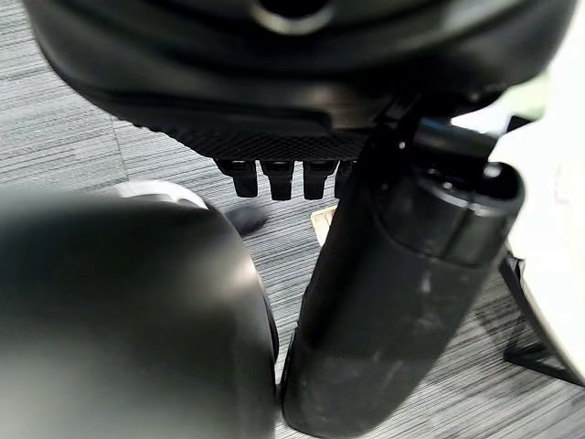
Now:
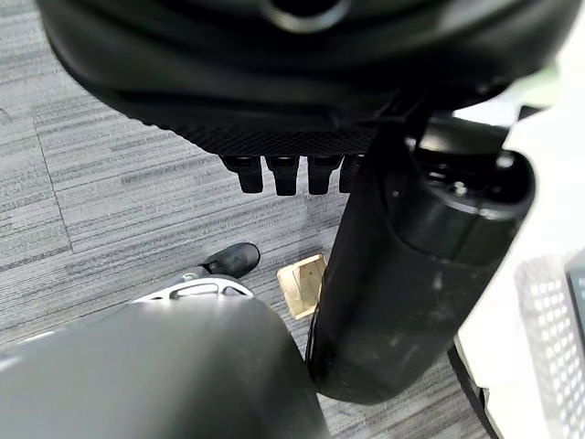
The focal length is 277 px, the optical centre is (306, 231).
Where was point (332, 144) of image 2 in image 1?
on the gripper
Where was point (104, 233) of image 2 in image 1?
[155, 169]
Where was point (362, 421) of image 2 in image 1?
hidden
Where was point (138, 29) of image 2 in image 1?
on the gripper
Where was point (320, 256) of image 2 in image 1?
hidden
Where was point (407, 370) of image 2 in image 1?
on the gripper
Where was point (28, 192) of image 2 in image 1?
[88, 128]
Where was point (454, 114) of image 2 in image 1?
moved
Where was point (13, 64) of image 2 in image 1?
hidden
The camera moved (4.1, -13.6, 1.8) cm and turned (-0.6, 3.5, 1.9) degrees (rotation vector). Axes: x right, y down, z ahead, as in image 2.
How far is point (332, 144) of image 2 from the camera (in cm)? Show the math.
Same point in image 1: it moves with the camera, so can't triangulate
Estimated depth ≈ 7.7 cm
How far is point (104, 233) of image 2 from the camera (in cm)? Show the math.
Same point in image 1: (155, 169)
Lens distortion: small
Corrected for the turn = (155, 169) rotated by (0.6, -3.5, -1.9) degrees = (130, 169)
Shift in y = 169 - 233 = -64 px
Pixels from centre = 169 - 231 = -62 px
Depth = (focal length * move down - pixels from centre * move ahead) / shift = (277 * (-13.6) - (-62) * 1.8) / (-64) = (-3767.2 - (-111.6)) / (-64) = -3655.6 / (-64) = 57.1 cm
